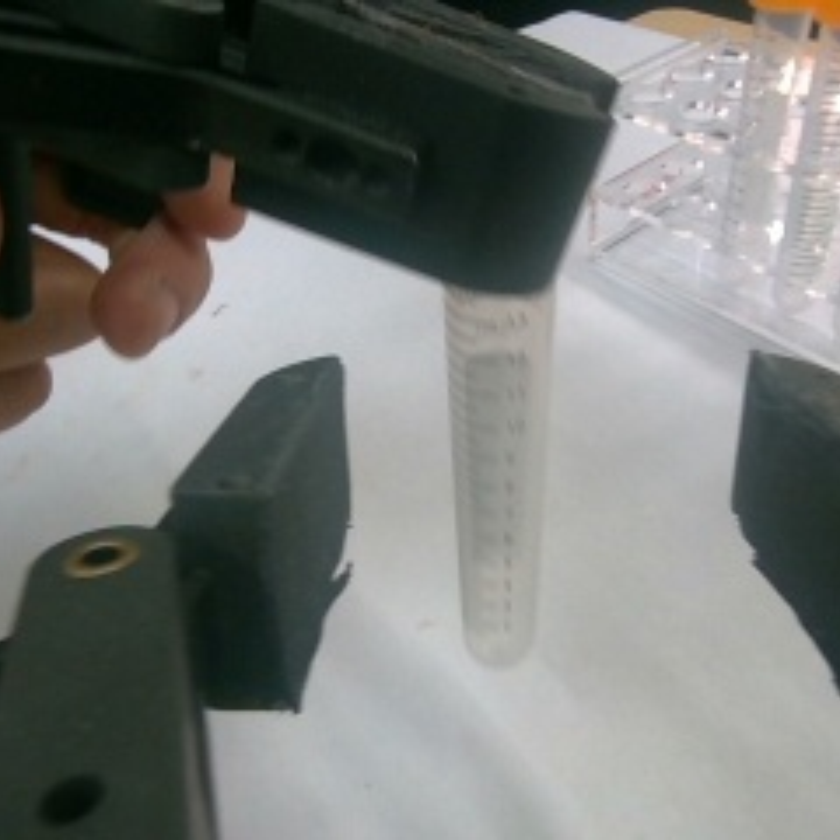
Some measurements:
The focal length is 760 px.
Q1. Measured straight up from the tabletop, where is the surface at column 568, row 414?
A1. 0.0 inches

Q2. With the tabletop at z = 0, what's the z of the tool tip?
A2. 4.0 inches

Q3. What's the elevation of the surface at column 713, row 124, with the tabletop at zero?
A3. 2.6 inches

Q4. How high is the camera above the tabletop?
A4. 7.5 inches

